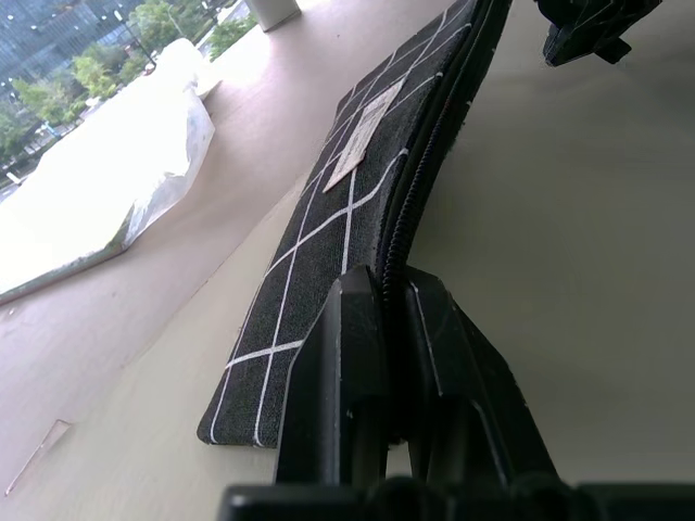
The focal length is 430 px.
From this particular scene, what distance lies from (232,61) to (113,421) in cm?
48.1

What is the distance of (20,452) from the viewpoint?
0.644 feet

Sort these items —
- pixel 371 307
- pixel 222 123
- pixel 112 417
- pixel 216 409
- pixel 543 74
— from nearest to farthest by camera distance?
pixel 371 307 → pixel 216 409 → pixel 112 417 → pixel 543 74 → pixel 222 123

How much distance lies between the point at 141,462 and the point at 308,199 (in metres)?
0.127

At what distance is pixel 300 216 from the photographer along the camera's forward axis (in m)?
0.190

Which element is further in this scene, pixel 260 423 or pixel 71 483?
pixel 71 483

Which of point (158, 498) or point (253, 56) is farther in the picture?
point (253, 56)

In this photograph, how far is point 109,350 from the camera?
224mm

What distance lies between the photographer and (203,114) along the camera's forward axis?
352mm

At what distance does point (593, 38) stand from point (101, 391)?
0.274 m

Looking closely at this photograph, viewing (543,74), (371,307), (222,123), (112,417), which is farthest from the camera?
(222,123)

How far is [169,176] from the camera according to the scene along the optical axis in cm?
30.4

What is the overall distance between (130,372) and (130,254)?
0.115 meters

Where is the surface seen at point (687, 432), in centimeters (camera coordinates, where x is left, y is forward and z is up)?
(-7.9, 9.7, -4.0)

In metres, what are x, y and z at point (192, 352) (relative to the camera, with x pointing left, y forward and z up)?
(0.071, 0.196, -0.042)

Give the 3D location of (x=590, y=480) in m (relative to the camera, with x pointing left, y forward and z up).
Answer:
(-0.058, 0.099, -0.052)

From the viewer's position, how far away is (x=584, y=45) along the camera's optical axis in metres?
0.181

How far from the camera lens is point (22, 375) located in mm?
244

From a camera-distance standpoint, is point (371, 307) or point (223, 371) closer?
point (371, 307)

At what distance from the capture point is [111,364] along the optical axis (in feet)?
0.707

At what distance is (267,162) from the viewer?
298mm

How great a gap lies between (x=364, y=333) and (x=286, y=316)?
8.3cm

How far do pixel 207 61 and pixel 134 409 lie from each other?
1.310 ft
